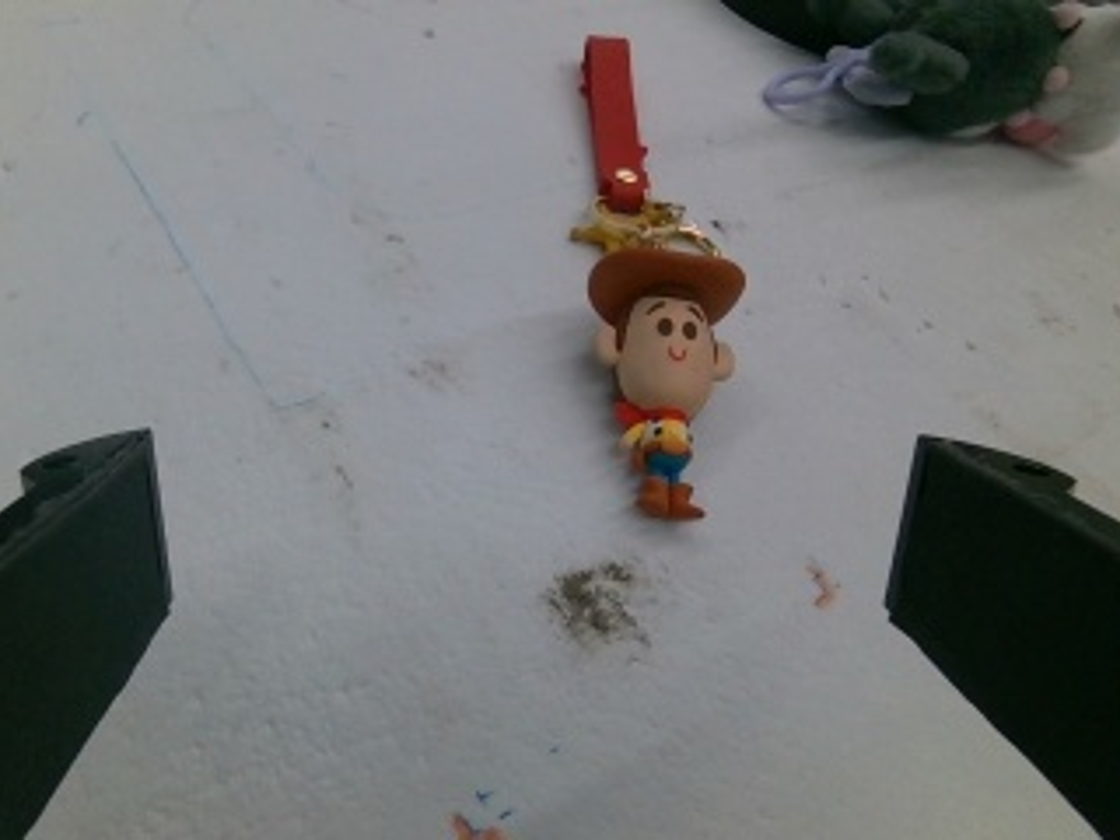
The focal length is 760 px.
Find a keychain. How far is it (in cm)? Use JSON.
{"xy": [666, 288], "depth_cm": 19.9}
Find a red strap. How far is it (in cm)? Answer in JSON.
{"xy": [607, 54], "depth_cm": 30.6}
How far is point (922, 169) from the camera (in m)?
0.310
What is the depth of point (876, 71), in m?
0.291
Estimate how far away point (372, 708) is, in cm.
14.6
